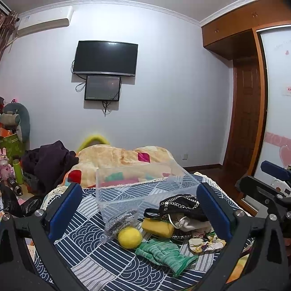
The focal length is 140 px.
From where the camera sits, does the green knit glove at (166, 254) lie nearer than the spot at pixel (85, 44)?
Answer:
Yes
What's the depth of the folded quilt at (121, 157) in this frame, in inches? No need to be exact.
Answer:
It's about 34 in away.
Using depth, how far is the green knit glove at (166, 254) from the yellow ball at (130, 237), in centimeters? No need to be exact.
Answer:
Roughly 8 cm.
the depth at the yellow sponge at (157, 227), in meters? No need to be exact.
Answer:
It's roughly 0.24 m from the lens.
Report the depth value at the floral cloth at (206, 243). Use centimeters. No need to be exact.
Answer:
Approximately 20 cm.
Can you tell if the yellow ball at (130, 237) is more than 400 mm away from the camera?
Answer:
No
